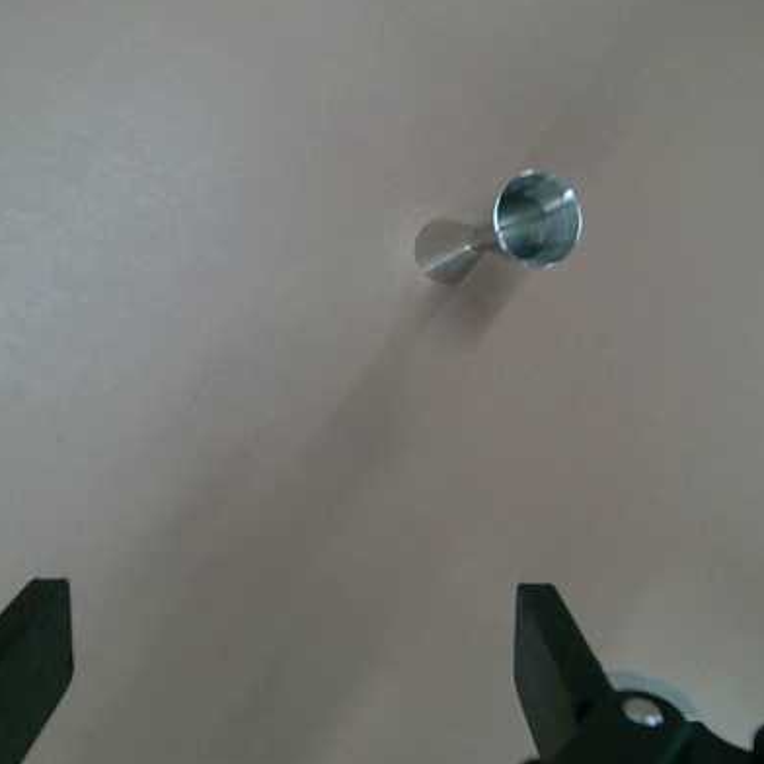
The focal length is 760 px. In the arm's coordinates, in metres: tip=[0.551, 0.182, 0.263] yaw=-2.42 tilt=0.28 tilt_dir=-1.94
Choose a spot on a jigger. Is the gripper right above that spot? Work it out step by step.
Jigger: at (534, 225)
Spot straight below the gripper: (206, 441)
Gap right in the image ≈ 0.170 m
Gap up in the image ≈ 0.116 m
Image right, in the arm's axes = (cos(yaw), sin(yaw)) = (cos(-2.42), sin(-2.42)) = (-0.751, -0.661)
Image up, in the arm's axes = (-sin(yaw), cos(yaw)) = (0.661, -0.751)
Move = gap right * image right + gap up * image up = 0.170 * (-0.751, -0.661) + 0.116 * (0.661, -0.751) = (-0.051, -0.199) m
Target = tip + move = (0.551, 0.182) + (-0.051, -0.199) = (0.500, -0.017) m
Distance to move = sqrt((-0.051)^2 + (-0.199)^2) = 0.205 m
Lined up (within 0.02 m)? 0.205 >= 0.02, so no
